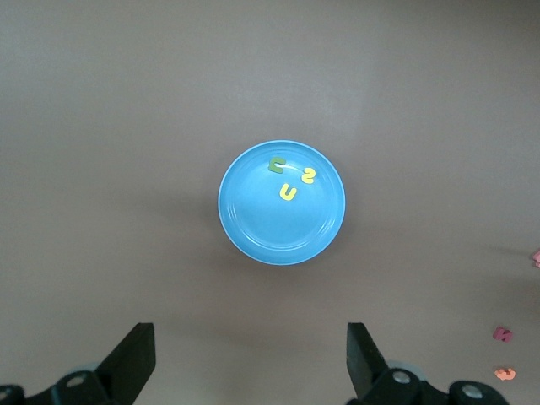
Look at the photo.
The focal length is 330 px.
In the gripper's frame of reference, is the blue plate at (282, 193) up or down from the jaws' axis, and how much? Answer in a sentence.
The gripper's vertical error to the blue plate at (282, 193), expressed in its own frame, is 51 millimetres up.
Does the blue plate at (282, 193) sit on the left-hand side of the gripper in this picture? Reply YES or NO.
NO
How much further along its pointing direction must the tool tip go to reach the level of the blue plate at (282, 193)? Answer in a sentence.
Along the gripper's pointing direction, the blue plate at (282, 193) lies ahead of the fingertips by 365 millimetres.
